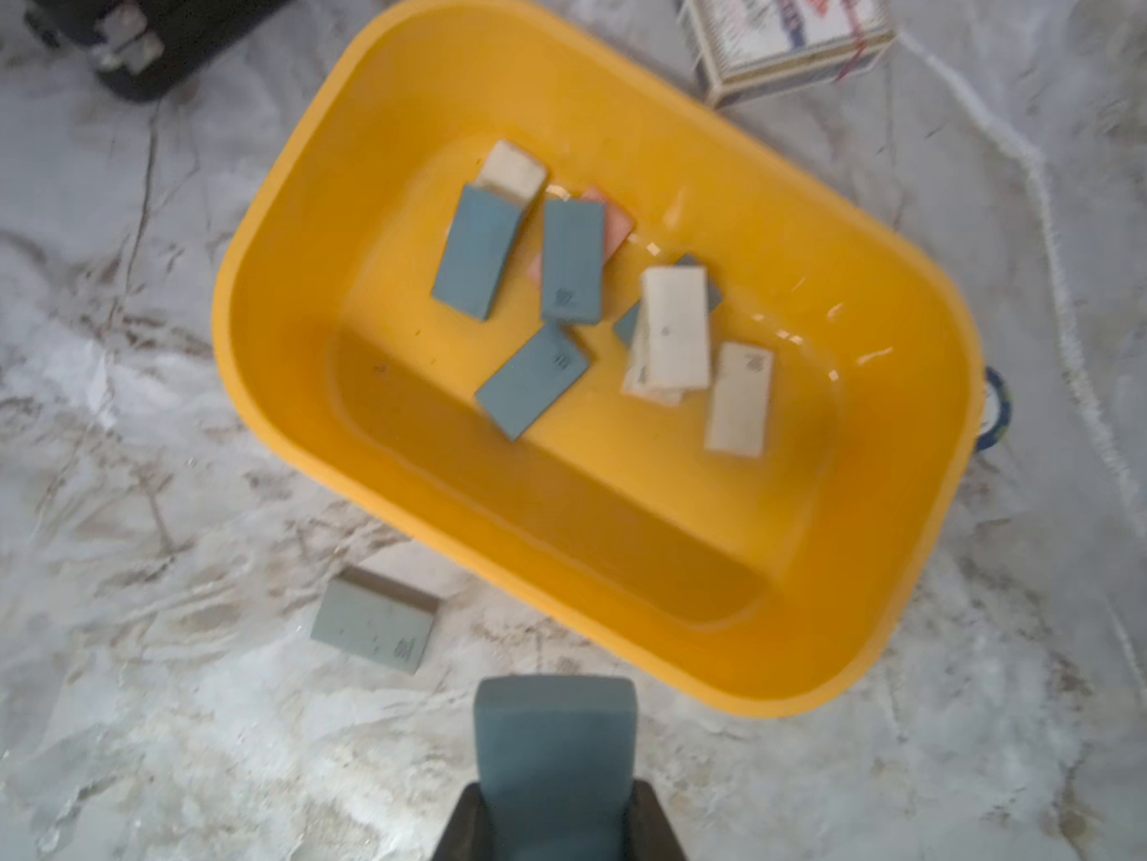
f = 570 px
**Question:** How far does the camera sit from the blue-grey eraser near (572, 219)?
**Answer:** 22.5 centimeters.

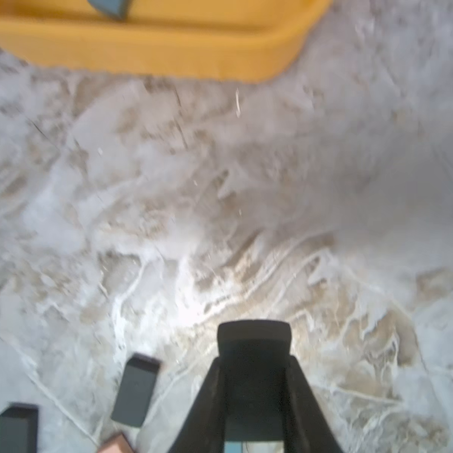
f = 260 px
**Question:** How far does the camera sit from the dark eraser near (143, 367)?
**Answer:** 19.5 centimeters.

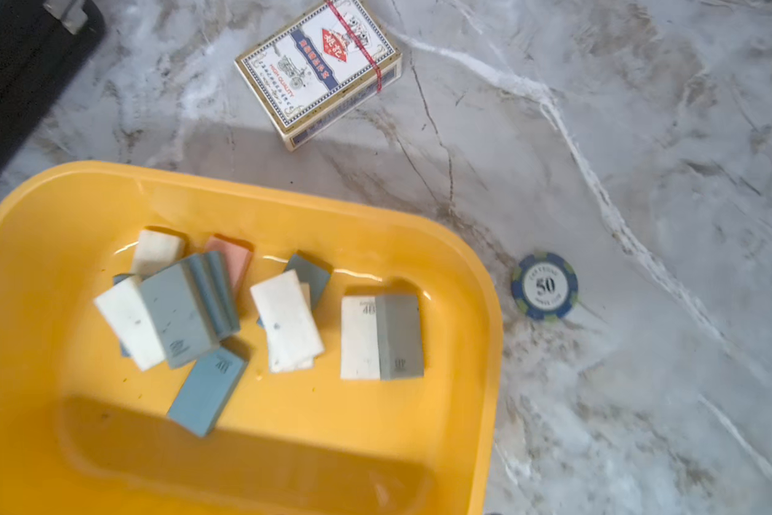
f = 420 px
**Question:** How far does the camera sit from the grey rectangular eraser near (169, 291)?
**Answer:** 20.7 centimeters.

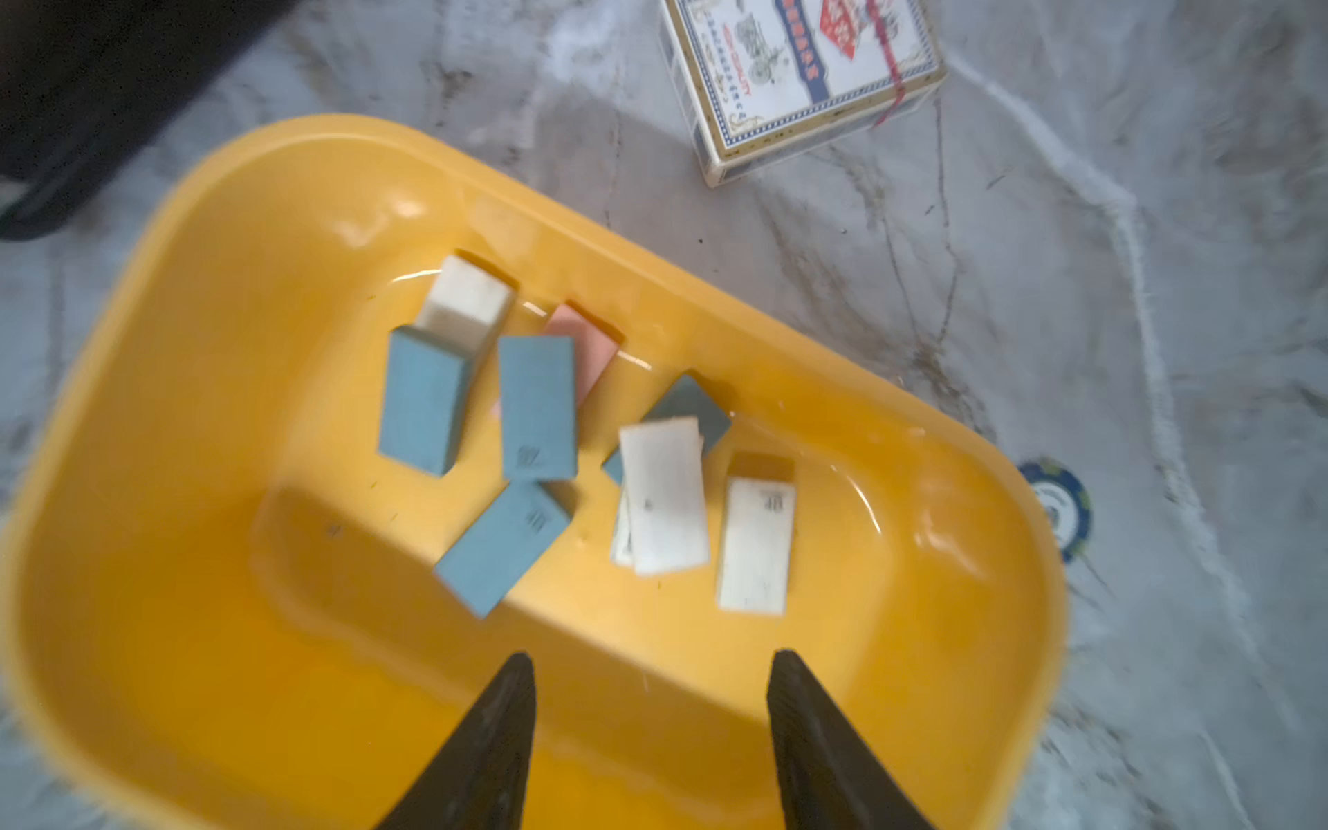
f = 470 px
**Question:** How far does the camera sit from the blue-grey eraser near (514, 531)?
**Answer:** 16.1 centimeters.

